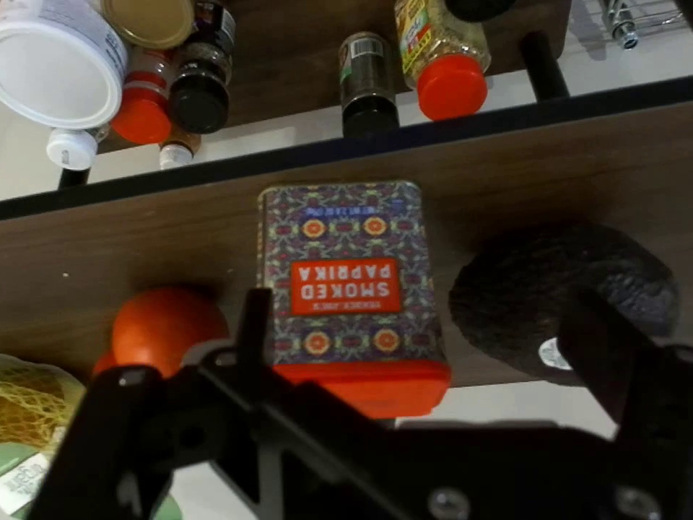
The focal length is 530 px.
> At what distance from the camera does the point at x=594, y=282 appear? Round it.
~20 cm
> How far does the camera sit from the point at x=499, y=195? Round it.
~23 cm
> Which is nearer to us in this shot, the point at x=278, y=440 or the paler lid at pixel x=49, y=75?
the point at x=278, y=440
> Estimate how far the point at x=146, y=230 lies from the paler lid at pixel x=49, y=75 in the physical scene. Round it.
~25 cm
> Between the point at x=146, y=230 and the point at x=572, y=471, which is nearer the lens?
the point at x=572, y=471
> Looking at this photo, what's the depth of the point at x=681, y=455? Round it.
~8 cm
